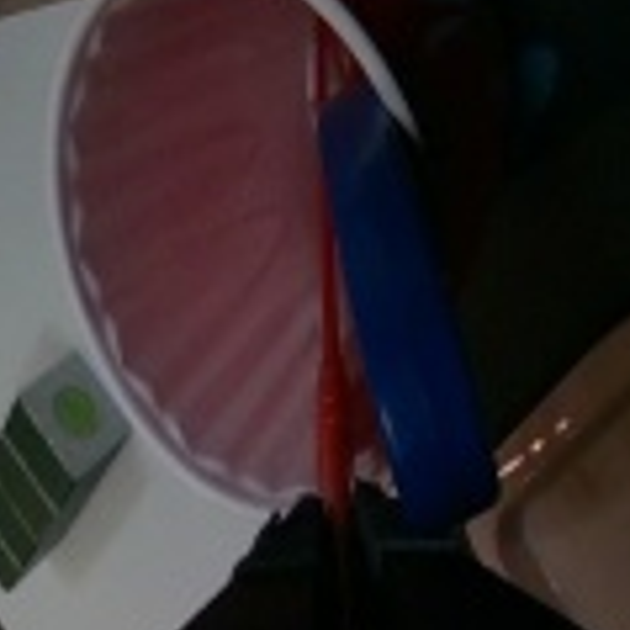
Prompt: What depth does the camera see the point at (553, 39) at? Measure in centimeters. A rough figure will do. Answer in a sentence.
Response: Along the camera's viewing axis, the point at (553, 39) is 25 cm out.

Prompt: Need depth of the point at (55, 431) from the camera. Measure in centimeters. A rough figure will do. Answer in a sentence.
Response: The point at (55, 431) lies at roughly 35 cm from the camera.

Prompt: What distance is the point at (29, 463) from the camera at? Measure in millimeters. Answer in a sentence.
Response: The point at (29, 463) sits 354 mm from the camera.

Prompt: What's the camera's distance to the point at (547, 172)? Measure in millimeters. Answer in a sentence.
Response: From where the picture was taken, the point at (547, 172) is about 256 mm away.

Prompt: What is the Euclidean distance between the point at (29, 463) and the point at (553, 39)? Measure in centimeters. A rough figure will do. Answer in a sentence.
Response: The 3D distance between the point at (29, 463) and the point at (553, 39) comes to 24 cm.

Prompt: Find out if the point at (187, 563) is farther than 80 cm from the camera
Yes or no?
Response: No

